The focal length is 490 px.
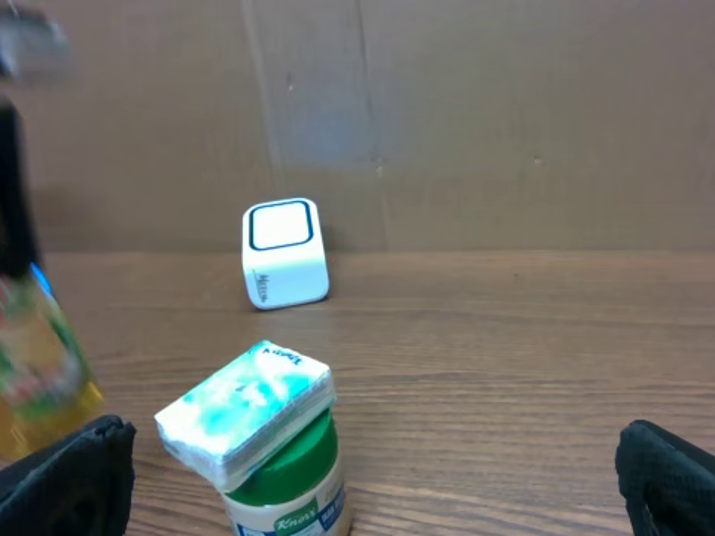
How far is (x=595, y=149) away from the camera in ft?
1.726

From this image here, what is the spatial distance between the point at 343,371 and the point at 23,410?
0.237m

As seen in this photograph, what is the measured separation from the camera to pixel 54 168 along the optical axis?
777mm

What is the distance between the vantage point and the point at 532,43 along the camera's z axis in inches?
19.68

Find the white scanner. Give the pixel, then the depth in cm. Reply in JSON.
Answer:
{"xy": [282, 255], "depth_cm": 53.1}

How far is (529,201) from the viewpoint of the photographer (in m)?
0.573

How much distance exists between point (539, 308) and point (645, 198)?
19.9cm

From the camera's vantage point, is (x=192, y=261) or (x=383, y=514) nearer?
(x=383, y=514)

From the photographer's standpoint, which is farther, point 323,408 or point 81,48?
point 81,48

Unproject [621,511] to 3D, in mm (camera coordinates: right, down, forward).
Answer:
(152, 140, 267)

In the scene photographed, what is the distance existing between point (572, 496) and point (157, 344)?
1.350ft

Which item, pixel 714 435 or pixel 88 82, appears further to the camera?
pixel 88 82

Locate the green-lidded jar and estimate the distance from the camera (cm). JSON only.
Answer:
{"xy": [288, 499], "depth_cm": 23.6}

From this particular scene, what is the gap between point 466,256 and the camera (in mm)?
607

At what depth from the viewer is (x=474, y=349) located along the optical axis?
42.7 centimetres

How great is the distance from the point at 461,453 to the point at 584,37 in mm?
431

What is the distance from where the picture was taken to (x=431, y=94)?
0.554m

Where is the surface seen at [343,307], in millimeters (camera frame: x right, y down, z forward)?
(-14, 43, 528)

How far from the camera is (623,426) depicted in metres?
0.322
